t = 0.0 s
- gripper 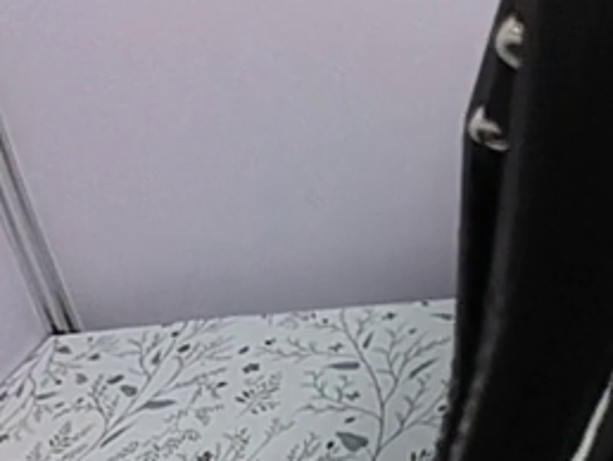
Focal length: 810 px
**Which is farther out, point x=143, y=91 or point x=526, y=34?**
Point x=143, y=91.

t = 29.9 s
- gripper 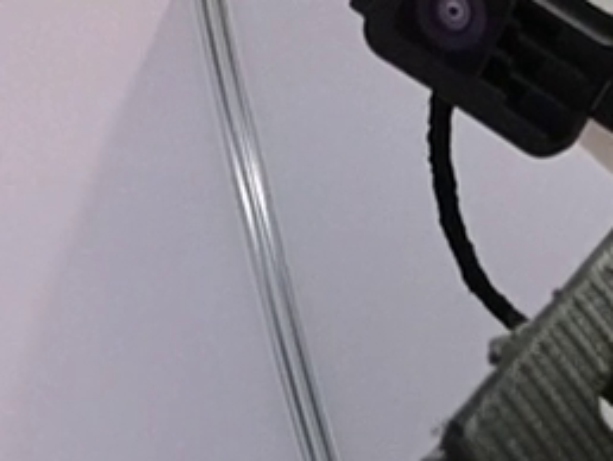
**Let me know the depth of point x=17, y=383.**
~73.7 cm.

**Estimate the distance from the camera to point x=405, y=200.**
~92.8 cm.

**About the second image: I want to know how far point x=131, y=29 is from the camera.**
~97.6 cm.

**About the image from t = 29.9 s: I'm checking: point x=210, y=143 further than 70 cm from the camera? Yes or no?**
Yes.

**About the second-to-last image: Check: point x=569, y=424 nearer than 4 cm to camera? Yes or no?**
No.

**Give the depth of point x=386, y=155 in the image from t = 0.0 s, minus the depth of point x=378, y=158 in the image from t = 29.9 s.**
-17.5 cm.

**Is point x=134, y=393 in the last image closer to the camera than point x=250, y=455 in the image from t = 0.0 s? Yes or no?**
No.

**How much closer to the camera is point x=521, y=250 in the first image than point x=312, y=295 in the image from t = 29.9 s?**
96.7 cm.

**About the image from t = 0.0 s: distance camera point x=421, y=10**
~70.6 cm.

